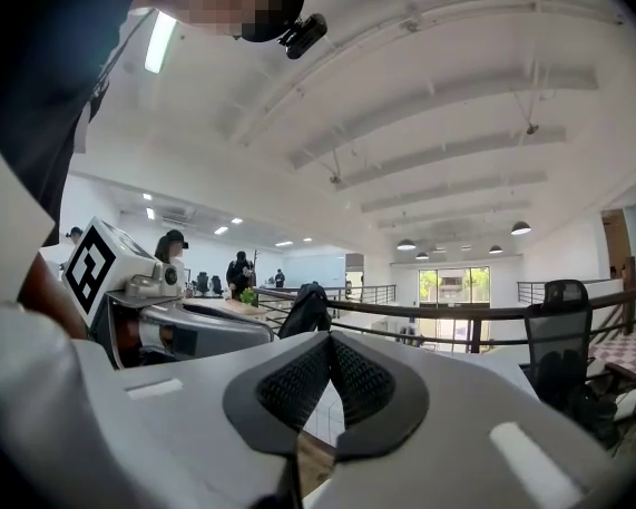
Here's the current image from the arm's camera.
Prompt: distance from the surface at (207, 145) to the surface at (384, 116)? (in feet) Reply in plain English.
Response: The estimated distance from the surface at (384, 116) to the surface at (207, 145) is 10.3ft.

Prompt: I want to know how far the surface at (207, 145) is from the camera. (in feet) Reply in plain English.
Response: The surface at (207, 145) lies at roughly 8.2ft from the camera.

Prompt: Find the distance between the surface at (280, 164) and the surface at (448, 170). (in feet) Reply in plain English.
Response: Going straight from the surface at (280, 164) to the surface at (448, 170) covers 12.5ft.

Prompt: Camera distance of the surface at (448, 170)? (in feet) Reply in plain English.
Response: The distance between the lens and the surface at (448, 170) is 9.7ft.

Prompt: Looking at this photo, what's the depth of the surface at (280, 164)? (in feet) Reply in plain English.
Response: In camera coordinates, the surface at (280, 164) has a depth of 10.6ft.

